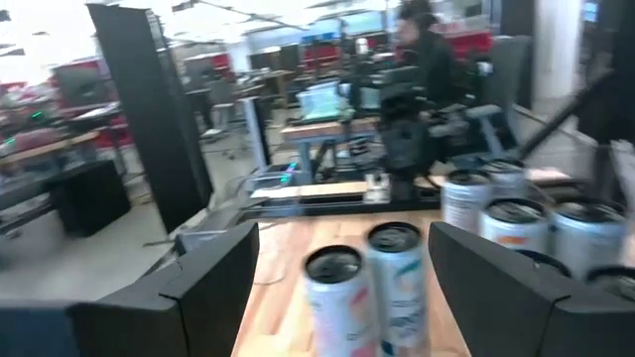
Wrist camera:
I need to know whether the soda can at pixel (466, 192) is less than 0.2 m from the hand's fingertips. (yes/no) no
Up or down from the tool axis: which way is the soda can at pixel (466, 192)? down
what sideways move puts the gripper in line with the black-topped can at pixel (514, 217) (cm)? 17.4 right
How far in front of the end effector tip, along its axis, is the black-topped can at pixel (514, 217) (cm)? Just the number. 17.8
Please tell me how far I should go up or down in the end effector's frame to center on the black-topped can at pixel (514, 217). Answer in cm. 8.1 down
